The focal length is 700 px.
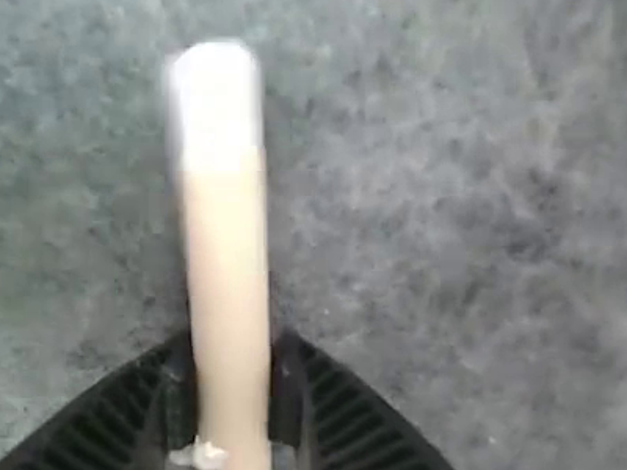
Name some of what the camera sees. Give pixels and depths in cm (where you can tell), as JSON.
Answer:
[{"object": "pen", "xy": [220, 246], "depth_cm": 12.5}, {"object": "grey tabletop", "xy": [491, 104]}]

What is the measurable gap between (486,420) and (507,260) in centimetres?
3.8

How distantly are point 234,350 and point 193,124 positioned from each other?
0.040 m

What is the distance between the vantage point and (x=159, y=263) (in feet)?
0.478

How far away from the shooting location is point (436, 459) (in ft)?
0.329

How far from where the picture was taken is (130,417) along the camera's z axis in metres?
0.109

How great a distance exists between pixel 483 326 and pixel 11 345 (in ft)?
0.334

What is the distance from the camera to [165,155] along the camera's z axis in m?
0.137

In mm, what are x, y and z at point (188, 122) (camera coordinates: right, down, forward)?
(-21, -19, 121)

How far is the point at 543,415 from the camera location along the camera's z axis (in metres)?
0.158

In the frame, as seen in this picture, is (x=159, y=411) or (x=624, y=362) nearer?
(x=159, y=411)

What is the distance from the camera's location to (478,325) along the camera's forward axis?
15.1 cm

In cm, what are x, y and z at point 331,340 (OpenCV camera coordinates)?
(0.4, 2.3, 15.2)

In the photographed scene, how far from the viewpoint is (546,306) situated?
0.149 m

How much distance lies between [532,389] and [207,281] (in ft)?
0.251

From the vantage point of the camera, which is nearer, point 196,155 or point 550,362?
point 196,155

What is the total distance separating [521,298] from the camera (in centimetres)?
14.9
